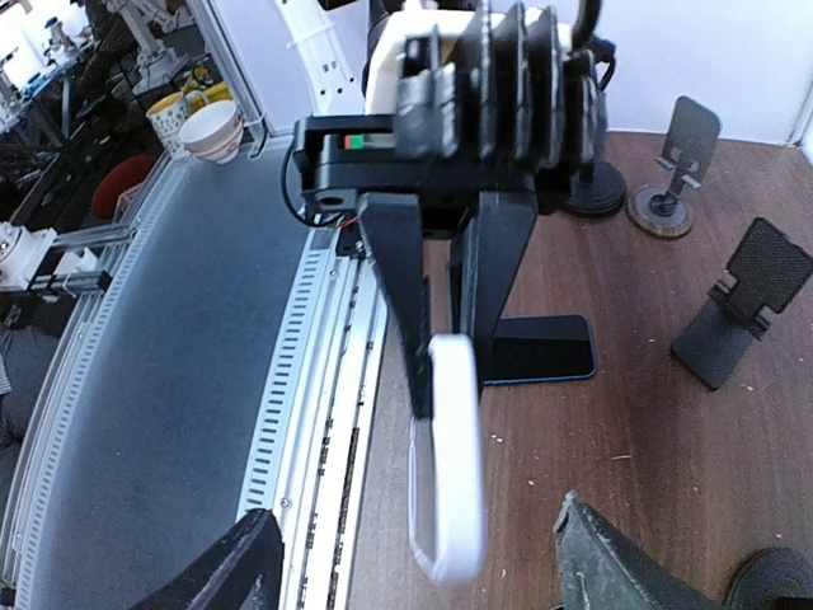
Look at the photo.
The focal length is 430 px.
How far must the fingertips go to be at the phone? No need to be exact. Reply in plain English. The Euclidean distance from the gripper fingertips to the phone is 36 cm.
